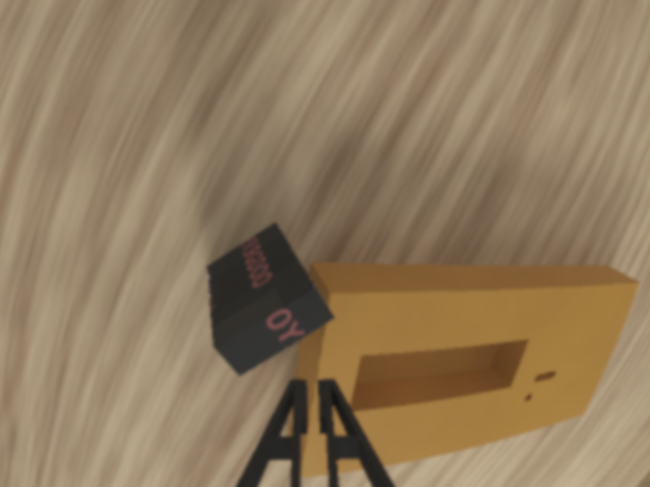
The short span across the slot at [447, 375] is 31 millimeters.
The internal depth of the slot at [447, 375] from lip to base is 21 millimeters.
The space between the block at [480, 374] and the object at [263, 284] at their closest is 11 millimeters.
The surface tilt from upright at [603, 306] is 90 degrees.
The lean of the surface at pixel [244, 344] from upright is 88 degrees.
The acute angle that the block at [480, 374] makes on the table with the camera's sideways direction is 8 degrees.
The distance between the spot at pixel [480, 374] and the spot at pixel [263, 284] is 152 millimeters.
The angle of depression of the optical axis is 64 degrees.
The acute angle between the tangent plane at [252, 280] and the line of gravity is 0 degrees.
